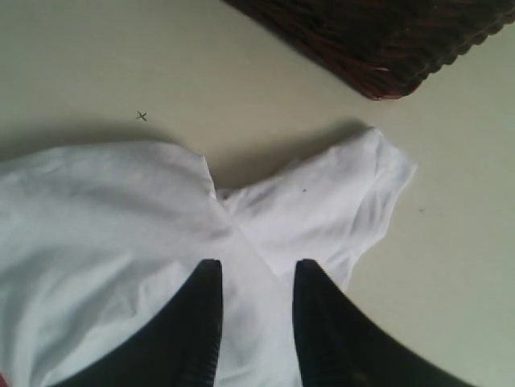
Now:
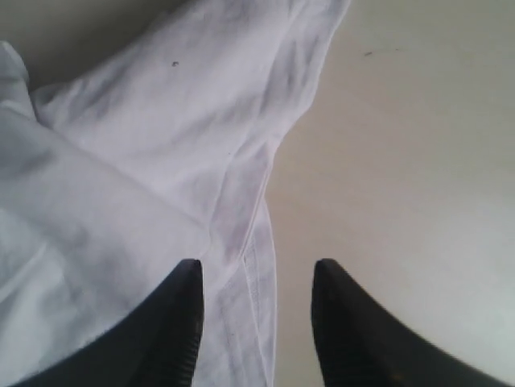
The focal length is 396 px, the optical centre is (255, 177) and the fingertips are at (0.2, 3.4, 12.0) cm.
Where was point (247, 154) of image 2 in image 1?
[335, 262]
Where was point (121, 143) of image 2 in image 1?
[262, 235]
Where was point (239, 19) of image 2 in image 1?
[345, 172]
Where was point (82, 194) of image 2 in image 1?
[239, 262]
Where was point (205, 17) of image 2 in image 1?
[325, 166]
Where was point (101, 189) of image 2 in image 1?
[249, 262]
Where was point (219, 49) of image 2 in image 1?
[331, 187]
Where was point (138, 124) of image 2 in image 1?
[274, 224]
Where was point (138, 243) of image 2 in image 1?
[262, 307]
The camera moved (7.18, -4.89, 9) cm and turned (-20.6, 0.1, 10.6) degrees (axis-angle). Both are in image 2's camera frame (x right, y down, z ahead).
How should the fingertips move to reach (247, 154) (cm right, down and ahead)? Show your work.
In image 1: (335, 262)
Lens distortion: small
Corrected for the turn = (335, 262) rotated by (20.6, -0.1, -10.6) degrees = (335, 103)
Disparity in x = 335 - 247 = 88 px
Pixels from centre = 335 - 255 = 80 px
Depth = (focal length * move right - pixels from centre * move ahead) / disparity = (396 * 7.18 - 80 * 9) / 88 = (2843.28 - 720) / 88 = 2123.28 / 88 = 24.1 cm
Right of the camera = (x - centre x) * depth / focal length = (247 - 255) * 24.1 / 396 = -0.5 cm
Down from the camera = (y - centre y) * depth / focal length = (154 - 177) * 24.1 / 396 = -1.4 cm
From the fingertips = (right, down, depth) - fingertips = (-0.5, -1.4, 24.1) - (0.2, 3.4, 12.0) = (-0.7, -4.8, 12.1) cm
Would closing now pinch that exact spot? no
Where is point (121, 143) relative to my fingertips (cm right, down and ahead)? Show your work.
In image 1: (262, 235)
Lens distortion: small
Corrected for the turn = (262, 235) rotated by (20.6, -0.1, -10.6) degrees = (259, 89)
Disparity in x = 259 - 121 = 138 px
Pixels from centre = 259 - 255 = 4 px
Depth = (focal length * move right - pixels from centre * move ahead) / disparity = (396 * 7.18 - 4 * 9) / 138 = (2843.28 - 36) / 138 = 2807.28 / 138 = 20.3 cm
Right of the camera = (x - centre x) * depth / focal length = (121 - 255) * 20.3 / 396 = -6.9 cm
Down from the camera = (y - centre y) * depth / focal length = (143 - 177) * 20.3 / 396 = -1.7 cm
From the fingertips = (right, down, depth) - fingertips = (-6.9, -1.7, 20.3) - (0.2, 3.4, 12.0) = (-7.1, -5.1, 8.3) cm
Would closing now pinch that exact spot? no
